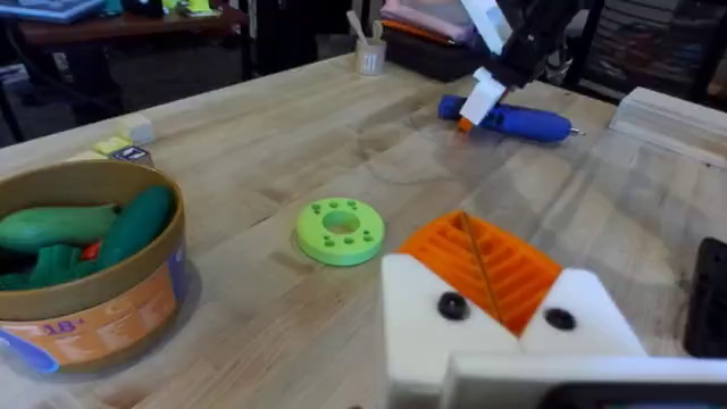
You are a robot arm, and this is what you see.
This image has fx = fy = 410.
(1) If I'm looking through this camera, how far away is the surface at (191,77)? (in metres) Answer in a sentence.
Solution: Relative to the camera, the surface at (191,77) sits at a depth of 2.68m.
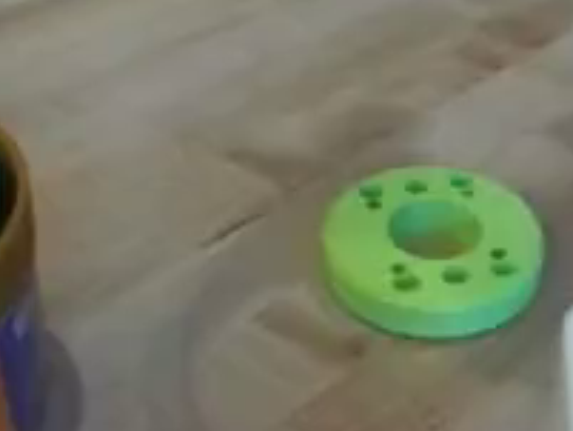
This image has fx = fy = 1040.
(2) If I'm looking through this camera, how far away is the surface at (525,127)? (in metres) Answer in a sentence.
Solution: Relative to the camera, the surface at (525,127) sits at a depth of 0.50m.
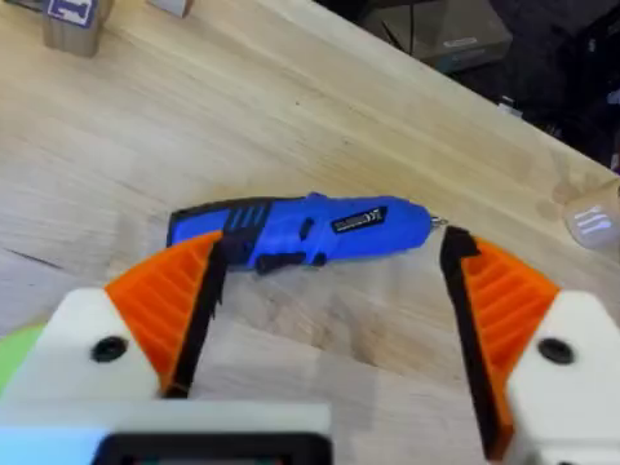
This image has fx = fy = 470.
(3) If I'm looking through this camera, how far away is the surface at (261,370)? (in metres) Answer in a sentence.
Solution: Relative to the camera, the surface at (261,370) sits at a depth of 0.32m.
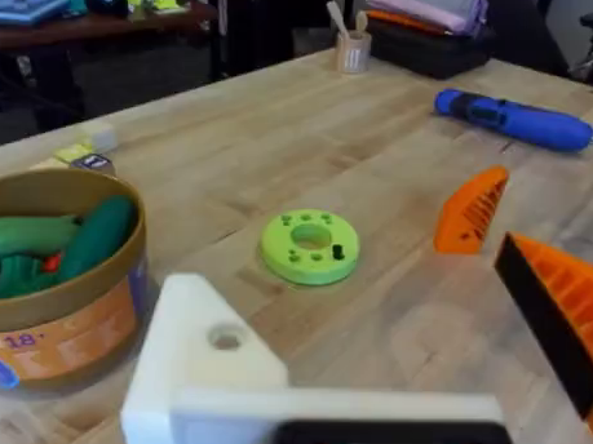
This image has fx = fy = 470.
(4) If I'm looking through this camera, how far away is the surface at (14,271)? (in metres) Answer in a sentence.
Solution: Relative to the camera, the surface at (14,271) sits at a depth of 0.29m.
